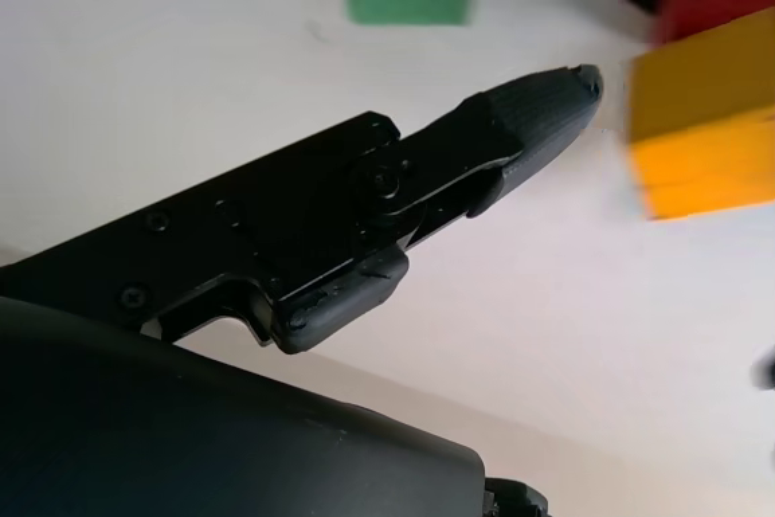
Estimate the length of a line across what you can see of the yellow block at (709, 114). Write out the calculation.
True size ≈ 6.1 cm
Opposite edges: (699, 34), (721, 208)
Size in pixels = √((721 − 699)² + (208 − 34)²) = 175 px
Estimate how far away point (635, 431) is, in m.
0.682
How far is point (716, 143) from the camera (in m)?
0.171
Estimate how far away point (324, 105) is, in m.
0.317
